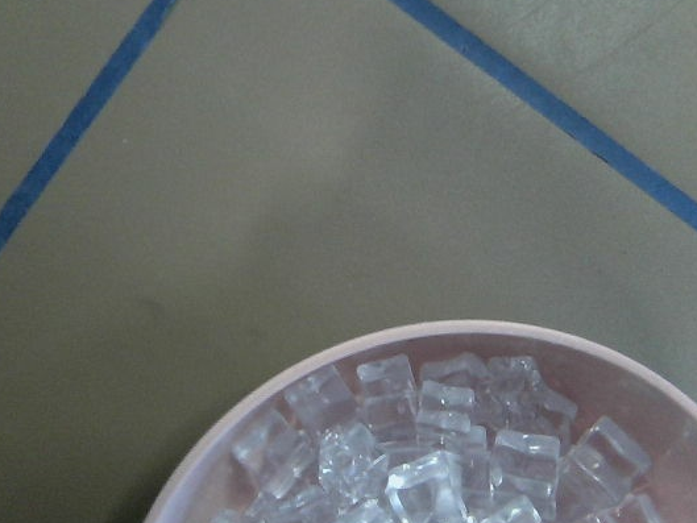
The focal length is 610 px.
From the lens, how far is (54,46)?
26.1 cm

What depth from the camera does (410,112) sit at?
268mm

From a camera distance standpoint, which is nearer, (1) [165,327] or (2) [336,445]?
(2) [336,445]

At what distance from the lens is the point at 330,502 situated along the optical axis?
0.22 meters

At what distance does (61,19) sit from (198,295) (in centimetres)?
13.2

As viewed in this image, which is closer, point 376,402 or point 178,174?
point 376,402

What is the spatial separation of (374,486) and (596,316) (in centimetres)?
13.0

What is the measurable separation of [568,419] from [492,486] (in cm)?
3.8

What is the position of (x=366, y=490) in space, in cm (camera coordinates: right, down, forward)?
(0.6, 8.1, 21.4)

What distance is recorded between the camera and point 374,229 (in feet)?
0.88

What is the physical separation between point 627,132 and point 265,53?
0.537 ft

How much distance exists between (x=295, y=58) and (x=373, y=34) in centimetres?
3.5

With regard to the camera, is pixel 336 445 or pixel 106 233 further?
pixel 106 233

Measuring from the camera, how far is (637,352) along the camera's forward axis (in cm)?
27.6

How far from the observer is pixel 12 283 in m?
0.26

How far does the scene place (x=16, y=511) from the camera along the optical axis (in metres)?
0.27

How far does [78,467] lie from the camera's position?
267 mm

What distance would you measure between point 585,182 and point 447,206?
0.206 feet

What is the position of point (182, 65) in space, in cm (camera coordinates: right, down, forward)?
(-7.2, -8.5, 26.3)

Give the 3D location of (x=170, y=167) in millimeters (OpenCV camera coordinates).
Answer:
(-77, -41, 265)

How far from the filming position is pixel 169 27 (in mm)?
262
